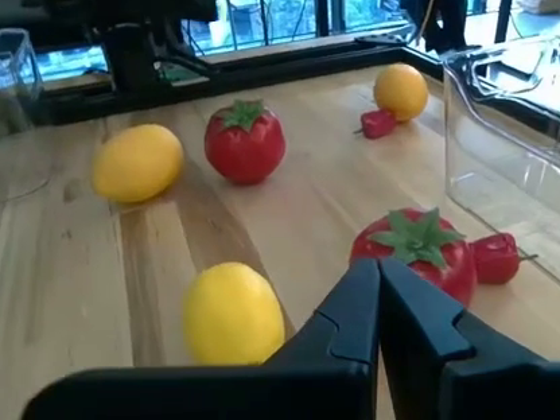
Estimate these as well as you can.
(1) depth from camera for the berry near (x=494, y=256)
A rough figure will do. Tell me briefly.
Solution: 0.26m from the camera.
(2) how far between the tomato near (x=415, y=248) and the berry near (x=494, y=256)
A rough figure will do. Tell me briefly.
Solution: 0.08m or so.
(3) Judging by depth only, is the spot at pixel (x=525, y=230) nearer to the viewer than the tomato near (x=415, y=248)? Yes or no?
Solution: No
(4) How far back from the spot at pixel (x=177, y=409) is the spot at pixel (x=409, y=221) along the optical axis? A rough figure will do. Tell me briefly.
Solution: Roughly 0.19m farther from the camera.
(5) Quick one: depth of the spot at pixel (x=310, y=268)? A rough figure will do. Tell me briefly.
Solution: 0.30m from the camera.
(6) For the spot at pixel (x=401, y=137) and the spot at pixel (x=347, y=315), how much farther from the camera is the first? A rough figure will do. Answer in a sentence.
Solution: That's about 0.37m.
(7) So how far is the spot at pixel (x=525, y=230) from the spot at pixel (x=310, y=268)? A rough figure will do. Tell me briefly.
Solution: About 0.16m, straight-line.
